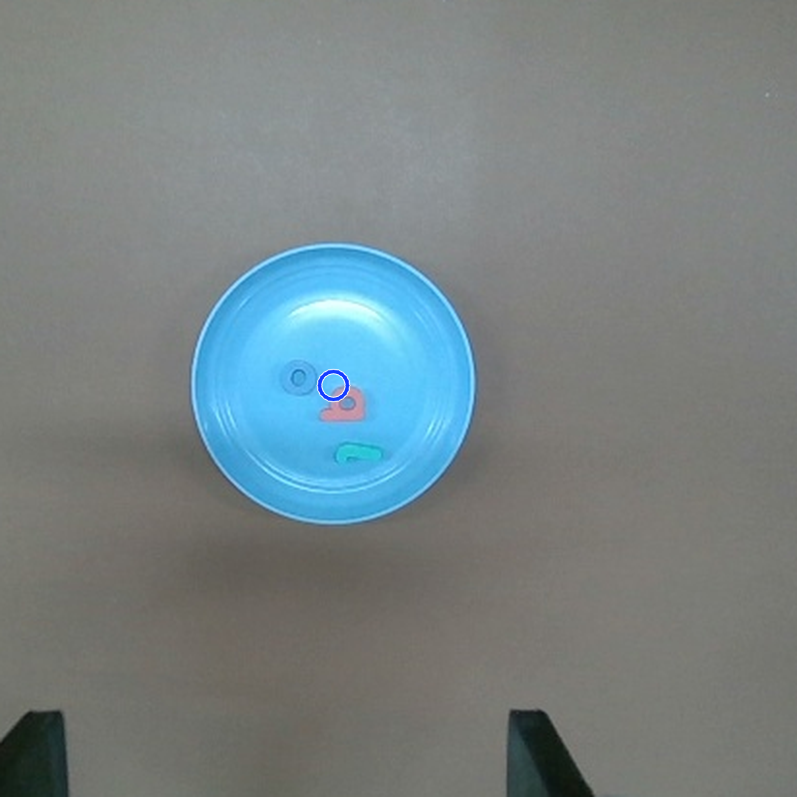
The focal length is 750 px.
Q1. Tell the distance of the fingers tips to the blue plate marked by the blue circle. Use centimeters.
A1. 39.3 centimetres

